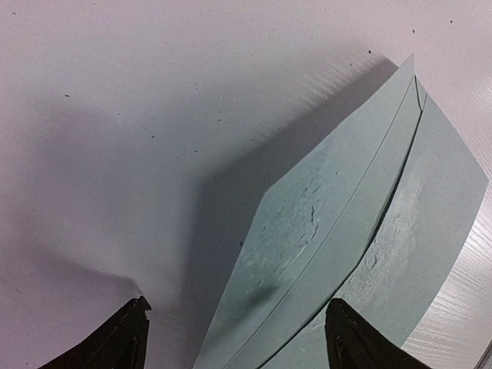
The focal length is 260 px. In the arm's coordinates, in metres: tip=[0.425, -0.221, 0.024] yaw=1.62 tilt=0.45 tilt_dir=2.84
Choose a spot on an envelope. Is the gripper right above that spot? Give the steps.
Envelope: at (366, 223)
Going straight down, the gripper lands at: (230, 293)
Gap right in the image ≈ 0.071 m
Gap up in the image ≈ 0.031 m
Image right, in the arm's axes = (cos(yaw), sin(yaw)) = (cos(1.62), sin(1.62)) = (-0.049, 0.999)
Image up, in the arm's axes = (-sin(yaw), cos(yaw)) = (-0.999, -0.049)
Move = gap right · image right + gap up · image up = 0.071 · (-0.049, 0.999) + 0.031 · (-0.999, -0.049) = (-0.034, 0.069) m
Target = tip + move = (0.425, -0.221) + (-0.034, 0.069) = (0.391, -0.152) m
Length of the move = √((-0.034)² + 0.069²) = 0.077 m
Lined up (within 0.02 m)? 0.077 ≥ 0.02, so no
